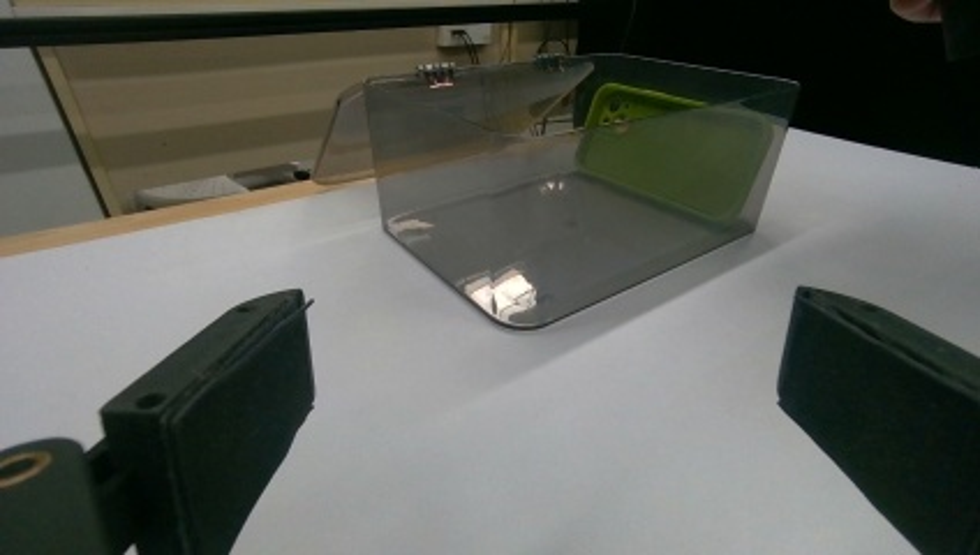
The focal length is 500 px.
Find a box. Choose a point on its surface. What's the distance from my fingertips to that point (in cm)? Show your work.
Where the fingertips would meet: pixel (533, 310), depth ≈ 11.4 cm
Box: pixel (574, 167), depth ≈ 21.7 cm
Ahead = object depth - fingertip depth = 21.7 - 11.4 = 10.3 cm
Right of the fingertips ≈ 2.7 cm
Down from the fingertips ≈ -5.5 cm
Total distance = √(ahead² + right² + down²) = √(10.3² + 2.7² + (-5.5)²) = 12.0 cm
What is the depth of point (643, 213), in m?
0.260
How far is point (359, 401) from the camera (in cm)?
20.9
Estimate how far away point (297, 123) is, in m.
1.341
